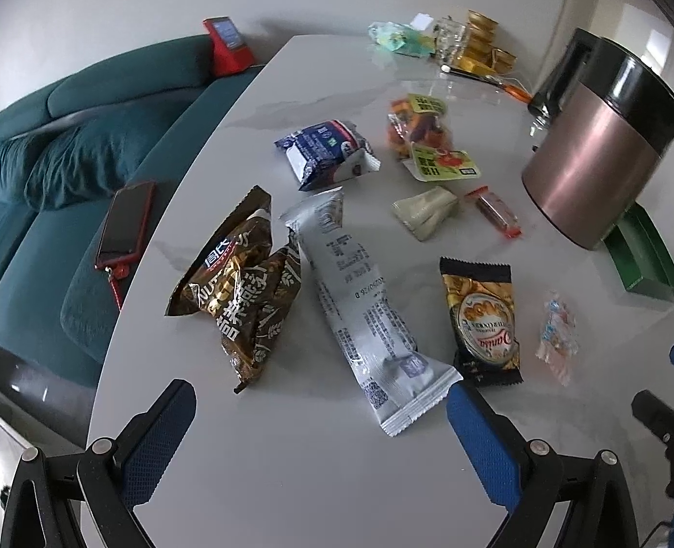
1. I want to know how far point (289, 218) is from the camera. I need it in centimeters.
Along the camera's viewing axis, point (289, 218) is 20.4cm out.
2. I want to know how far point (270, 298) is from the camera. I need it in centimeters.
Along the camera's viewing axis, point (270, 298) is 14.2cm out.
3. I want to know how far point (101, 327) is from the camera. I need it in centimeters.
Along the camera's viewing axis, point (101, 327) is 26.9cm out.
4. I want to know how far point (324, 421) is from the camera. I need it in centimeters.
Along the camera's viewing axis, point (324, 421) is 14.5cm out.
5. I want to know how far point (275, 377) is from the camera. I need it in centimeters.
Along the camera's viewing axis, point (275, 377) is 15.5cm out.
